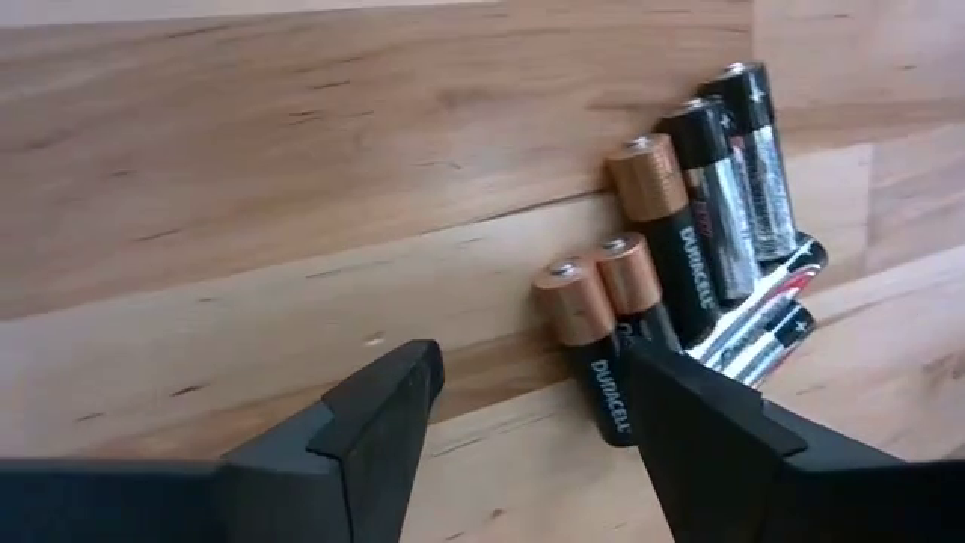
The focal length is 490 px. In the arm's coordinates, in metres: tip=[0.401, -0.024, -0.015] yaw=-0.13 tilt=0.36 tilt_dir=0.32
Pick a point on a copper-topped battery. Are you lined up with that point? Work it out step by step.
Copper-topped battery: at (567, 284)
Going straight down, the gripper lands at: (530, 360)
Gap right in the image: about 0.001 m
Gap up in the image: about 0.020 m
Image right, in the arm's axes = (cos(yaw), sin(yaw)) = (cos(-0.13), sin(-0.13)) = (0.992, -0.130)
Image up, in the arm's axes = (-sin(yaw), cos(yaw)) = (0.130, 0.992)
Move = gap right * image right + gap up * image up = 0.001 * (0.992, -0.130) + 0.020 * (0.130, 0.992) = (0.004, 0.020) m
New position = tip + move = (0.401, -0.024) + (0.004, 0.020) = (0.405, -0.004) m
Length of the move = sqrt(0.004^2 + 0.020^2) = 0.02040 m
Lined up (within 0.02 m)? 0.02040 >= 0.02, so no
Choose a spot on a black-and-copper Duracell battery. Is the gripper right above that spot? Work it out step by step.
Black-and-copper Duracell battery: at (644, 171)
Going straight down, the gripper lands at: (530, 360)
Gap right in the image: about 0.019 m
Gap up in the image: about 0.042 m
Image right, in the arm's axes = (cos(yaw), sin(yaw)) = (cos(-0.13), sin(-0.13)) = (0.992, -0.130)
Image up, in the arm's axes = (-sin(yaw), cos(yaw)) = (0.130, 0.992)
Move = gap right * image right + gap up * image up = 0.019 * (0.992, -0.130) + 0.042 * (0.130, 0.992) = (0.024, 0.039) m
New position = tip + move = (0.401, -0.024) + (0.024, 0.039) = (0.425, 0.015) m
Length of the move = sqrt(0.024^2 + 0.039^2) = 0.046 m
Lined up (within 0.02 m)? 0.046 >= 0.02, so no
